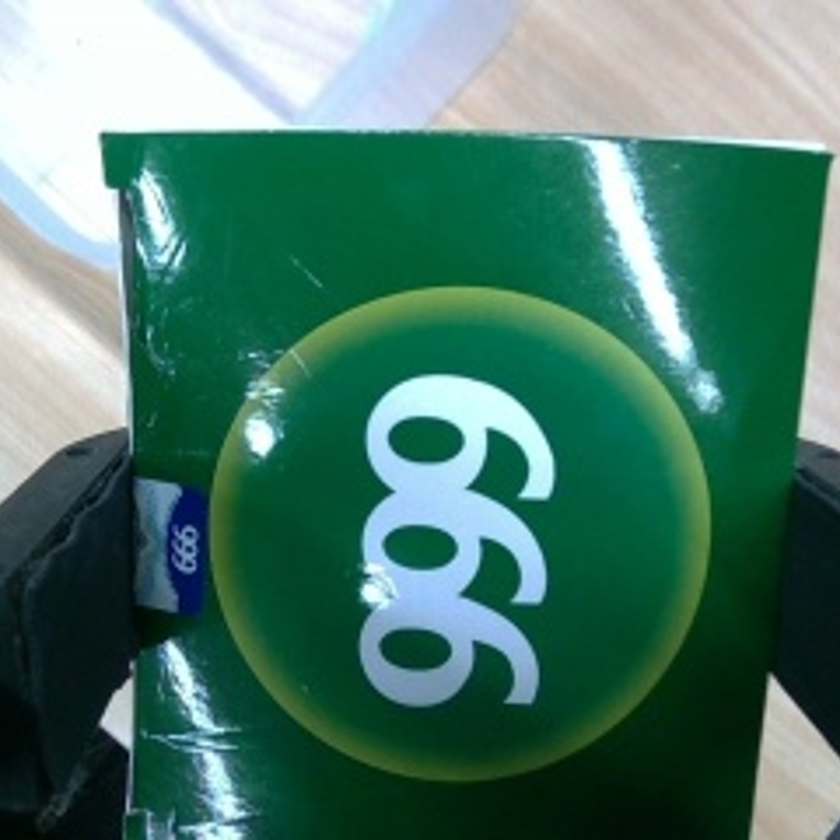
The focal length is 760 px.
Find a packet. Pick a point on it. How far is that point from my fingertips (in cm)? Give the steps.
Where the fingertips would meet: at (430, 464), depth ≈ 11.2 cm
Packet: at (470, 323), depth ≈ 8.0 cm
Ahead = object depth − fingertip depth = 8.0 − 11.2 = -3.2 cm
Right of the fingertips ≈ 0.2 cm
Down from the fingertips ≈ -1.7 cm
Distance = √(ahead² + right² + down²) = √((-3.2)² + 0.2² + (-1.7)²) = 3.6 cm
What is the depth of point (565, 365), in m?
0.080
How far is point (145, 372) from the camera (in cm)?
8.3
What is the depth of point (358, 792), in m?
0.087
